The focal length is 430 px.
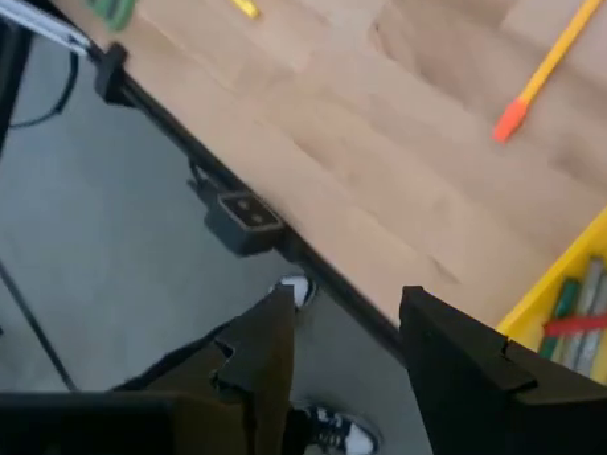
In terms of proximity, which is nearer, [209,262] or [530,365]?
[530,365]

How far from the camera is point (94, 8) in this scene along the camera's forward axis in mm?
466

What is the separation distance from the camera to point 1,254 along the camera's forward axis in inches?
95.37

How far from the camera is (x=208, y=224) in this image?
1.099ft

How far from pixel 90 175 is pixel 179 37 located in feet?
5.610

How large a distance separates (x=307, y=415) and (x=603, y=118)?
1.234 meters

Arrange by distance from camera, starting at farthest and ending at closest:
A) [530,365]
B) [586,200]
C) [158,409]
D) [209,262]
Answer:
[209,262] → [586,200] → [530,365] → [158,409]

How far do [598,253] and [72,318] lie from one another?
89.78 inches

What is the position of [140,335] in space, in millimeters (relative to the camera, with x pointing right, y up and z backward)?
(-678, -450, -1793)

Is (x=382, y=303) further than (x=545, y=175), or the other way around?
(x=382, y=303)

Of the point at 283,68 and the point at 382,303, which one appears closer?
the point at 382,303

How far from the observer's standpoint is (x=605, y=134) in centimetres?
24.0

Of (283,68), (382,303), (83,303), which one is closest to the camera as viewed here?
(382,303)

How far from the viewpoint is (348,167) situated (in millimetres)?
326

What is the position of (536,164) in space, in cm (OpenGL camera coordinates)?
(14.2, 3.8, -25.9)

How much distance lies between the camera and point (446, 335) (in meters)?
0.078

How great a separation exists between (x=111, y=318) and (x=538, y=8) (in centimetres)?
198.8

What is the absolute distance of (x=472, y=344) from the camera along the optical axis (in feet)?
0.239

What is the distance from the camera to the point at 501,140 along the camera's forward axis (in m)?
0.267

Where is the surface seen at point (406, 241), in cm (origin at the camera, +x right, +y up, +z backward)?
(7.4, -1.0, -30.6)

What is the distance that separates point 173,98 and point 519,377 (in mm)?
419

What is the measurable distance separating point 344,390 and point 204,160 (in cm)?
107.1

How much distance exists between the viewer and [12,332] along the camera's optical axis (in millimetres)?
2402
